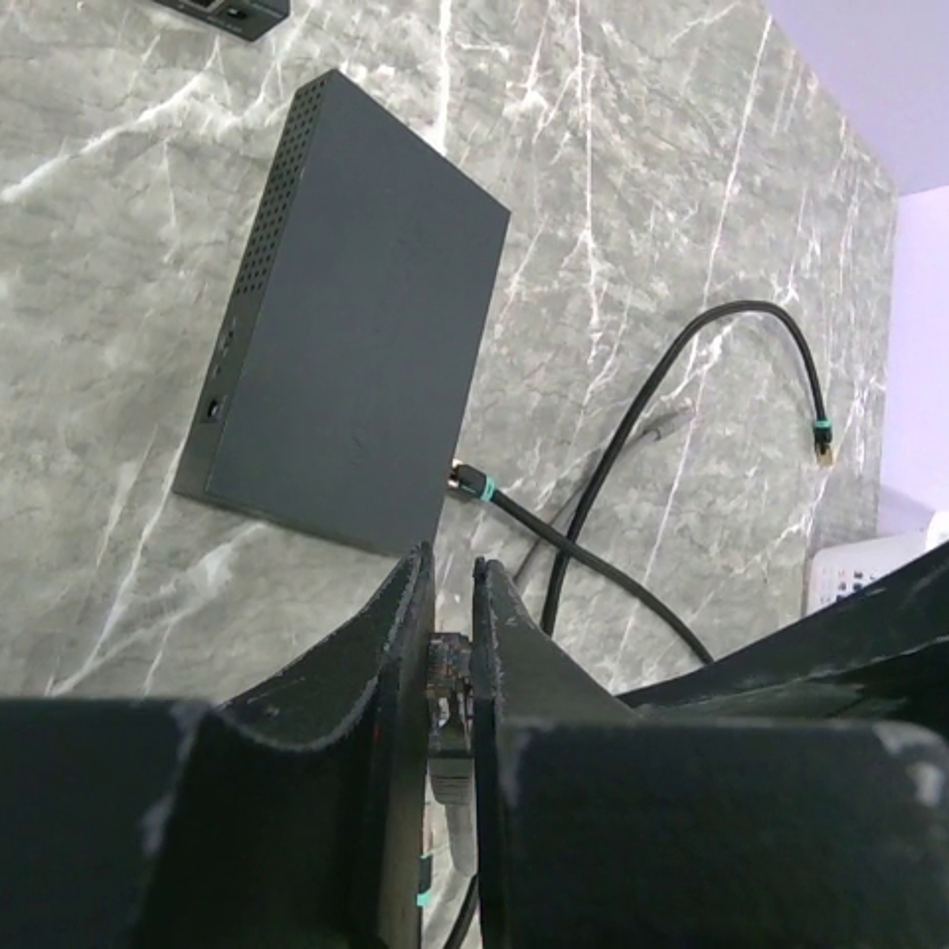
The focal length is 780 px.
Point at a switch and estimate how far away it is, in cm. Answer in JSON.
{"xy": [356, 327], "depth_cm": 28.3}
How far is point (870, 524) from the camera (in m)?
0.78
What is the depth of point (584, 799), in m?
0.03
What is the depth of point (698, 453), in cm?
51.8
